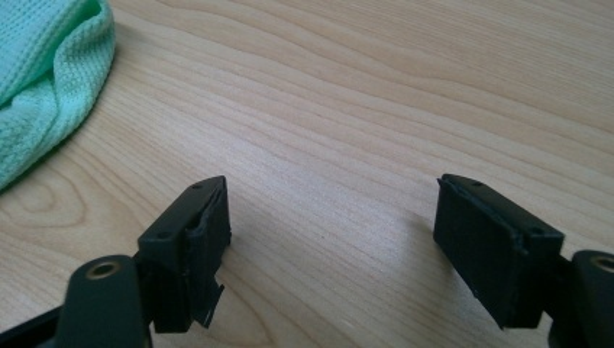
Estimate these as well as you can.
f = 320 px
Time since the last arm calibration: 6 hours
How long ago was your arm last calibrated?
6 hours ago
What's the straight distance from the green cloth at (44, 80) over to the surface at (42, 241) in inches? Roughly is fine.
I'd say 3 in.
Compared with the surface at (296, 189), is the surface at (126, 19) closer to the camera?
no
How far is it from the surface at (126, 19) over to the surface at (380, 248) in inches? Roughly is fine.
They're about 7 in apart.
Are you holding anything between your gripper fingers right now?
No, nothing.
how far the surface at (397, 26) from the surface at (296, 189)
(Unit: inches) Roughly is fine.
That's roughly 4 in.
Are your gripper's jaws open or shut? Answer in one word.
Open
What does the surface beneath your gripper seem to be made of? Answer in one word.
Wood
